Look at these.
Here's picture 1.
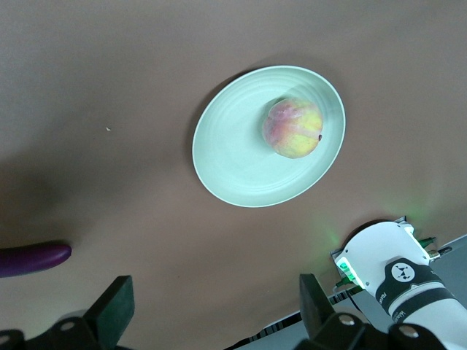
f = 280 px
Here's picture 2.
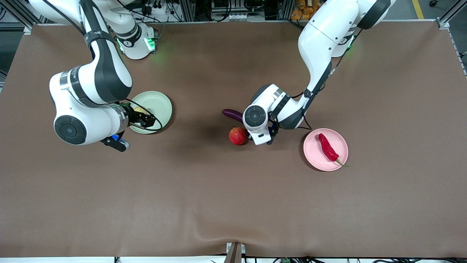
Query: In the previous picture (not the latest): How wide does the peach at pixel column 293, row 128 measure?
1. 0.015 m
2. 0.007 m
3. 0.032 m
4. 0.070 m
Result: 4
